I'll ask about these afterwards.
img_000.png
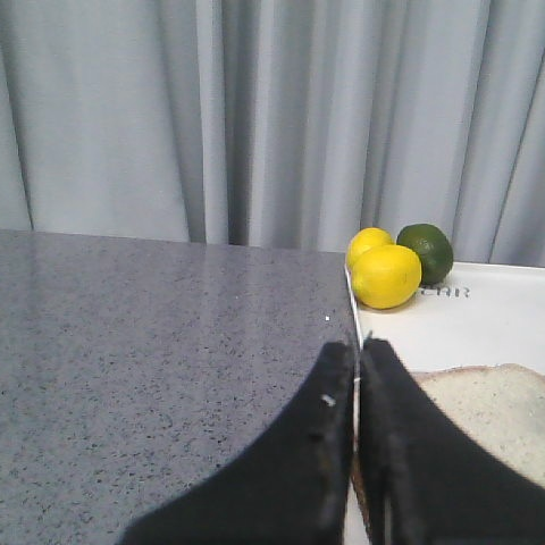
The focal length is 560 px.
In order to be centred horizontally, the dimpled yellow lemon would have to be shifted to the left.
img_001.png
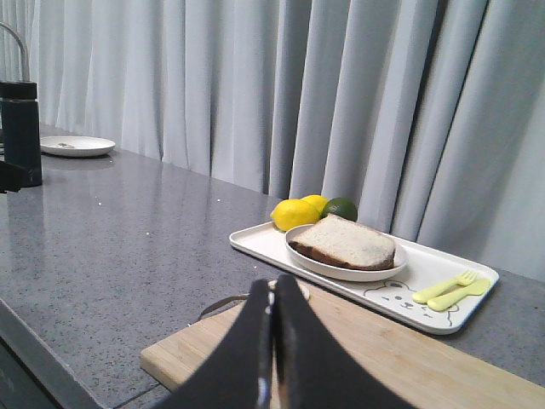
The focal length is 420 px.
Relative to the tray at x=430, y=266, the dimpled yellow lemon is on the left in the image.
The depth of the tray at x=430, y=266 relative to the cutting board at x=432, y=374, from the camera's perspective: farther.
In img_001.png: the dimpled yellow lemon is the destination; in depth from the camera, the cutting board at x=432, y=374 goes farther
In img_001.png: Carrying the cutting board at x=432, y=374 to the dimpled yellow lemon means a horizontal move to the left in the frame.
